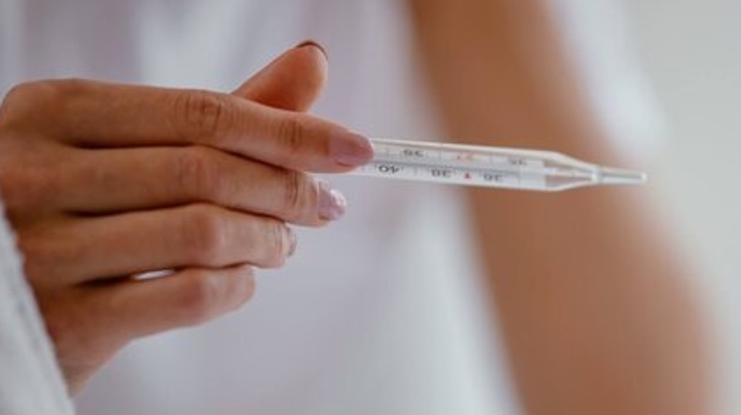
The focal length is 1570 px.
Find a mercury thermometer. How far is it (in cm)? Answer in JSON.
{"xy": [487, 167], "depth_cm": 37.9}
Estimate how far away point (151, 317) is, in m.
0.337
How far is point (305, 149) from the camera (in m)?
0.335
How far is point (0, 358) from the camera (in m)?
0.318
